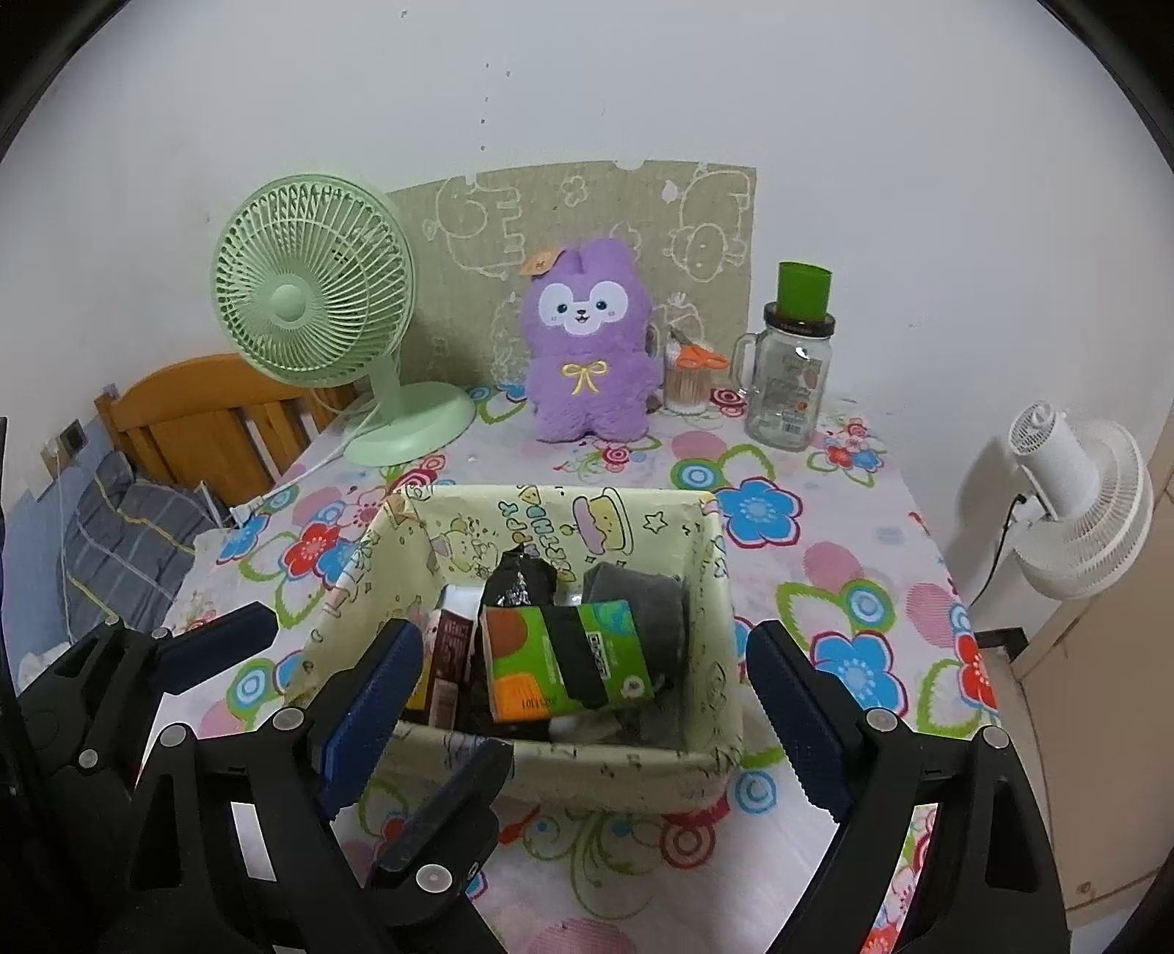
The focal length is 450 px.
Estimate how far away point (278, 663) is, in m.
0.28
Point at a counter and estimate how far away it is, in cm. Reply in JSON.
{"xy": [844, 588], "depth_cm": 29.9}
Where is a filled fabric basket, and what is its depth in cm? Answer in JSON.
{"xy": [705, 764], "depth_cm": 13.6}
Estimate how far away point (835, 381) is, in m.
0.52
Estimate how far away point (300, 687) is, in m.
0.16
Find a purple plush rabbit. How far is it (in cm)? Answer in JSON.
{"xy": [589, 344], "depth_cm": 42.1}
